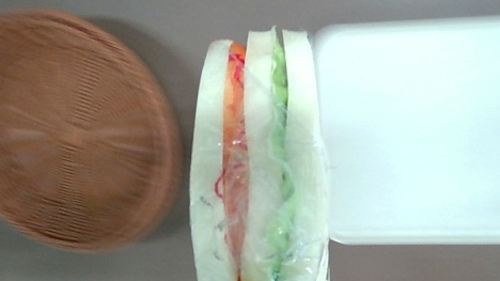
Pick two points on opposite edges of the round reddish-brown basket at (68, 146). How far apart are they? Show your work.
Actual size ~ 29.0 cm
Edges: (67, 14), (67, 248)
Size in pixels = 248 - 14 = 234 px
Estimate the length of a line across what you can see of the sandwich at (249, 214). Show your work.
Actual size ~ 4.1 cm
Edges: (190, 215), (326, 213)
Size in pixels = sqrt((326 - 190)**2 + (215 - 213)**2) = 136 px
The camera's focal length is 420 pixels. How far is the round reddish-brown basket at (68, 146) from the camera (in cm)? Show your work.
Depth = focal length * actual size / size in pixels = 420 * 29.0 / 234 = 52.1 cm
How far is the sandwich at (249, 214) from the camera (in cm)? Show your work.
Depth = focal length * actual size / size in pixels = 420 * 4.1 / 136 = 12.7 cm
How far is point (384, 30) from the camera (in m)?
0.46
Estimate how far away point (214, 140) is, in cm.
12.7
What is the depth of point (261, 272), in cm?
12.0
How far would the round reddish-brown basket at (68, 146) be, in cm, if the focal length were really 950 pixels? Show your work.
Depth = focal length * actual size / size in pixels = 950 * 29.0 / 234 = 117.7 cm
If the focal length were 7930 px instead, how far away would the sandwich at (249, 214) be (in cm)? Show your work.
Depth = focal length * actual size / size in pixels = 7930 * 4.1 / 136 = 239.1 cm
